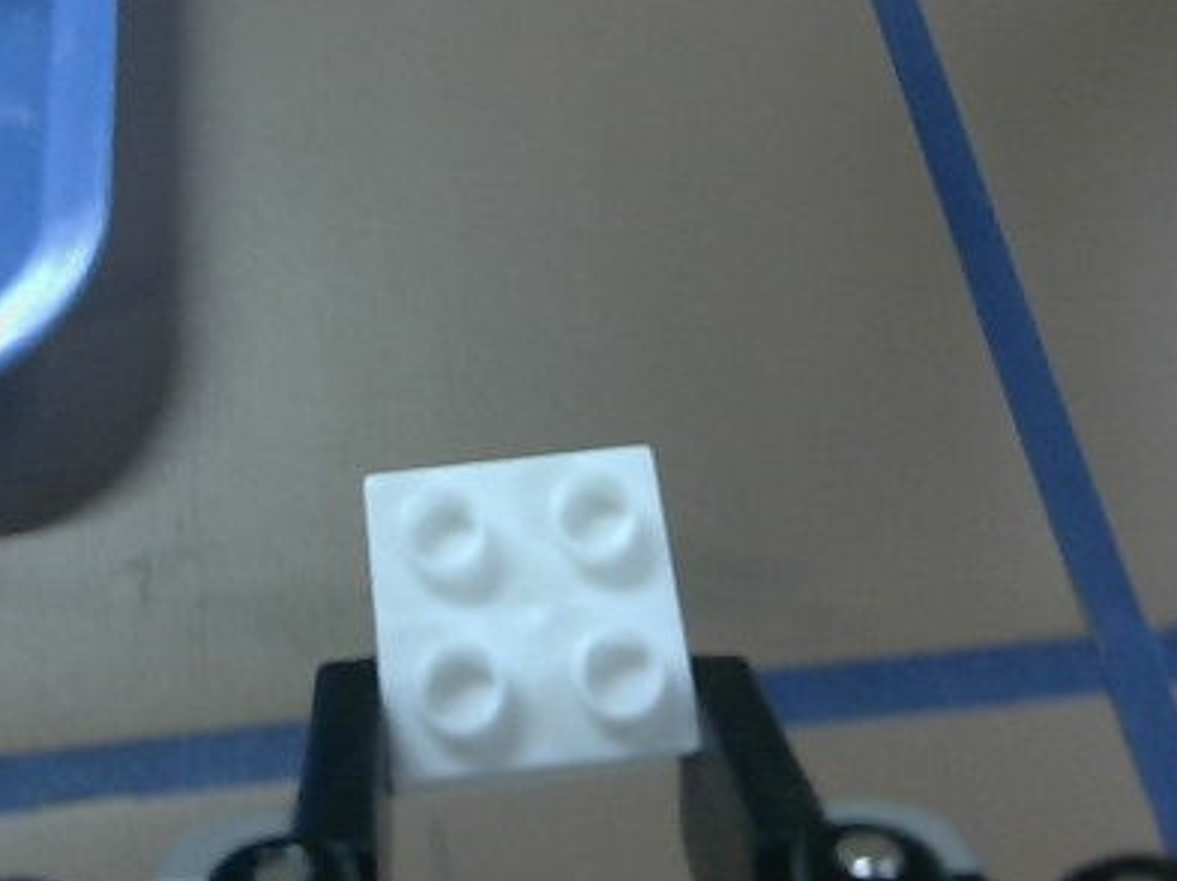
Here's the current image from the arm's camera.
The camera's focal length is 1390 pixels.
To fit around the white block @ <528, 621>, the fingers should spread 0.03 m.
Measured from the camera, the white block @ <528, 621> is 0.14 m away.
